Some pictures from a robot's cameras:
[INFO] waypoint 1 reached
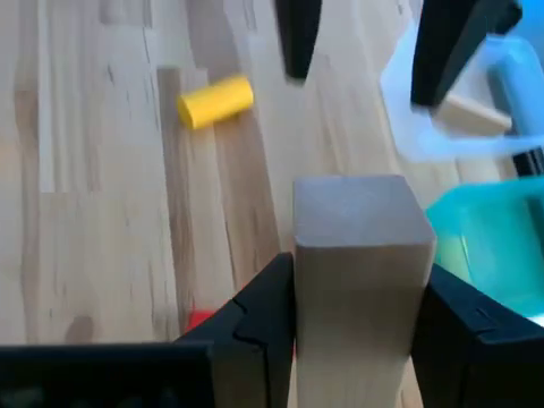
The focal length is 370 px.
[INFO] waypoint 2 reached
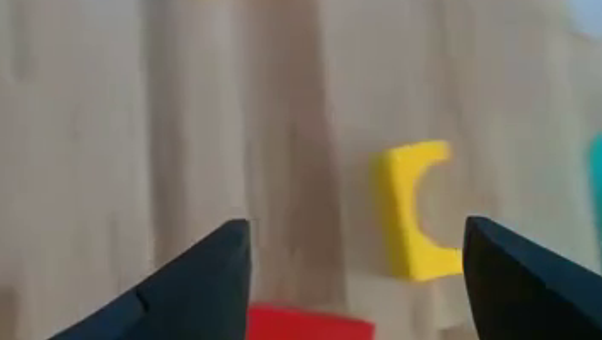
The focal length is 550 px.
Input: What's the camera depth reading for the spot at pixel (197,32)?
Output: 10.5 in
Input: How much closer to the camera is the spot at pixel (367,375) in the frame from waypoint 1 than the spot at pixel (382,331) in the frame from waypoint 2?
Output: 6.9 in
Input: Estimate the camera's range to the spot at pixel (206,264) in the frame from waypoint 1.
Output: 12.0 in
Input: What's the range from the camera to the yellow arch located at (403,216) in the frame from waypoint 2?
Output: 9.7 in
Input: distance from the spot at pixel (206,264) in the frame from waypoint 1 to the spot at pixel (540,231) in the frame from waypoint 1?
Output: 15.1 in
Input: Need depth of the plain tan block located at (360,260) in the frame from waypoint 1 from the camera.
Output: 2.9 in
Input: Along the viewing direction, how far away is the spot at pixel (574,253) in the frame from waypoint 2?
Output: 11.7 in
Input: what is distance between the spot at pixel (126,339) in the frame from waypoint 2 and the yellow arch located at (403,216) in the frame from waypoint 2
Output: 7.6 in
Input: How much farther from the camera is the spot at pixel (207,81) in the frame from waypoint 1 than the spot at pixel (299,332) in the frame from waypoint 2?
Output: 3.8 in
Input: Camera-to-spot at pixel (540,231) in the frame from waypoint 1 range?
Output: 15.9 in
